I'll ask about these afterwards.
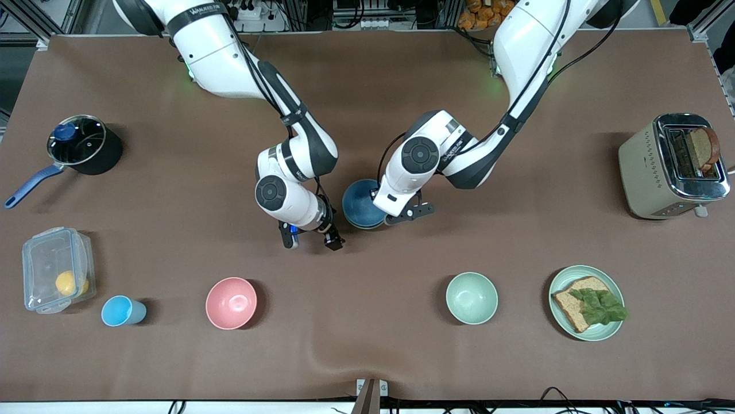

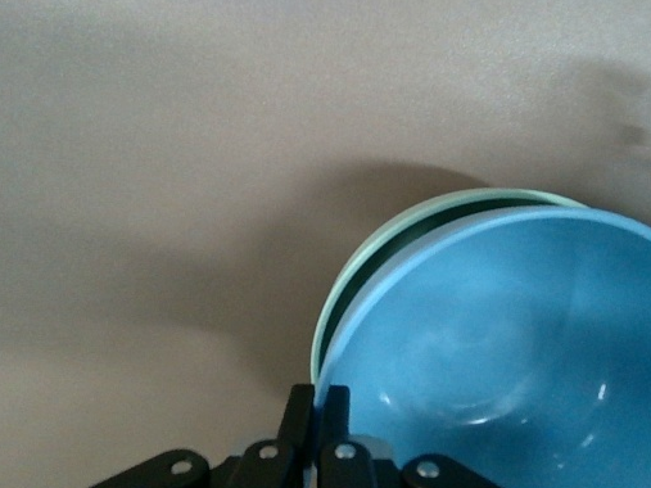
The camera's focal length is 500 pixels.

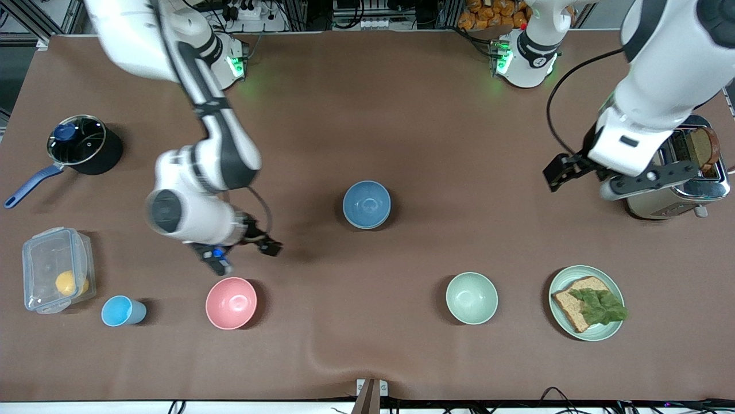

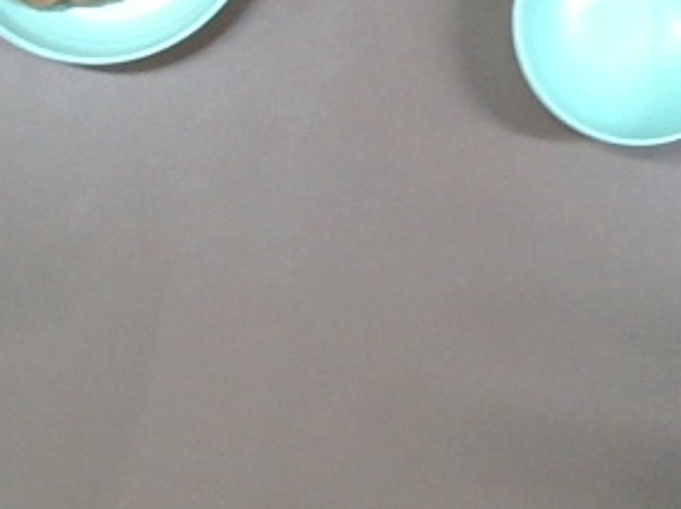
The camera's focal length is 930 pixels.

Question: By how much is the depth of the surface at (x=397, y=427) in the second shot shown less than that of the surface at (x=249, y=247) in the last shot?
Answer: 36.9 cm

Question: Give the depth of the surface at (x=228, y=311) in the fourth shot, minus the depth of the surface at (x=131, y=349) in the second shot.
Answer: 33.5 cm

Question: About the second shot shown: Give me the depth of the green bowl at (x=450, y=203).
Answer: 17.5 cm

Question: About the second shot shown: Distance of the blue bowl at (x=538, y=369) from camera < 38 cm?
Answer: yes

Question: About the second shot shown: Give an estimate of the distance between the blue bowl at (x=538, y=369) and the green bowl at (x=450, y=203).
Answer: 8.3 cm

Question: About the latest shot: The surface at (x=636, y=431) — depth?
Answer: 56.7 cm

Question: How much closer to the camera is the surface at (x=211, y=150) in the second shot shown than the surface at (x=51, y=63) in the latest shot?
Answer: 35.3 cm

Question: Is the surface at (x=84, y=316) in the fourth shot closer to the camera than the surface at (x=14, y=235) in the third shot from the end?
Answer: no

